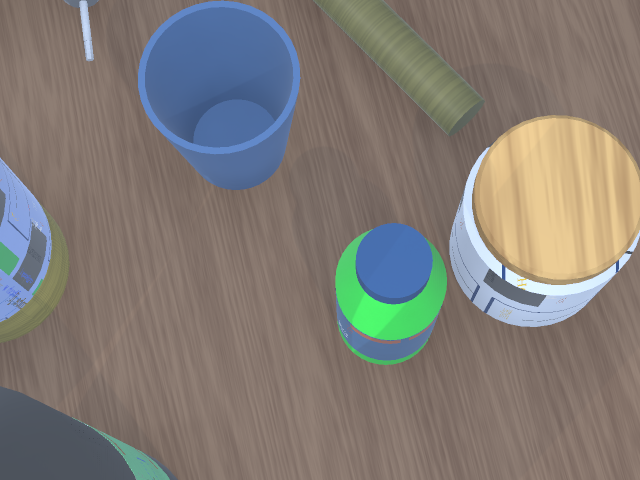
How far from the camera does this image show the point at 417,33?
2.180 ft

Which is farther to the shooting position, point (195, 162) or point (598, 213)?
point (195, 162)

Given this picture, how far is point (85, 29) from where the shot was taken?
655 mm

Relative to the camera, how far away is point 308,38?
665 millimetres

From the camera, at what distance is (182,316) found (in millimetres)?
633

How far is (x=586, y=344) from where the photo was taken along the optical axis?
2.053ft

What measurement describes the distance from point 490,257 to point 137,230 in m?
0.188

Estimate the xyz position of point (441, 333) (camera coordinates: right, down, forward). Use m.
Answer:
(0.058, 0.045, 0.628)

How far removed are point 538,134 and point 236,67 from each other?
0.157 metres

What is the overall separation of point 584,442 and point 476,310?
3.15 inches

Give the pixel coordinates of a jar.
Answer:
(545, 220)

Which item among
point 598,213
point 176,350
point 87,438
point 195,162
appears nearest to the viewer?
point 87,438

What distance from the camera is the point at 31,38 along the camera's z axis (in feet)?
2.193

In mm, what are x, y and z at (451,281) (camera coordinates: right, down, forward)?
(64, 20, 634)

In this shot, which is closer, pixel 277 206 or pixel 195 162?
pixel 195 162

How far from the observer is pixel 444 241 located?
0.639 meters

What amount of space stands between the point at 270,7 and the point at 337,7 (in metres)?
0.042

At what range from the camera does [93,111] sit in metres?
0.658
